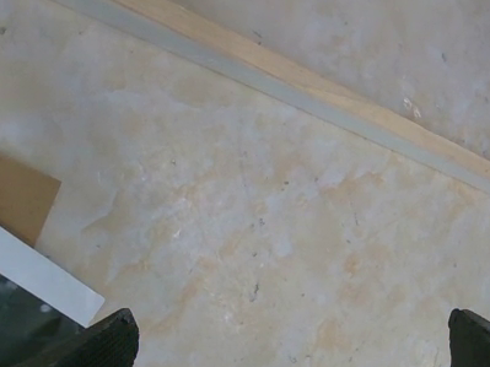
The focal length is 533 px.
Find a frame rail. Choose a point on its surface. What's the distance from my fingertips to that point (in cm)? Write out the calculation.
Where the fingertips would meet: at (293, 324), depth ≈ 14.9 cm
Frame rail: at (292, 83), depth ≈ 31.2 cm
Forward = object depth − fingertip depth = 31.2 − 14.9 = 16.3 cm
Right of the fingertips ≈ 0.0 cm
Down from the fingertips ≈ -12.0 cm
Straight-line distance = √(forward² + right² + down²) = √(16.3² + 0.0² + (-12.0)²) = 20.2 cm
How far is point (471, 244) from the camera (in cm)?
41.6
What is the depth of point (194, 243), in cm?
28.5
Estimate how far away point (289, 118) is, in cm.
31.2
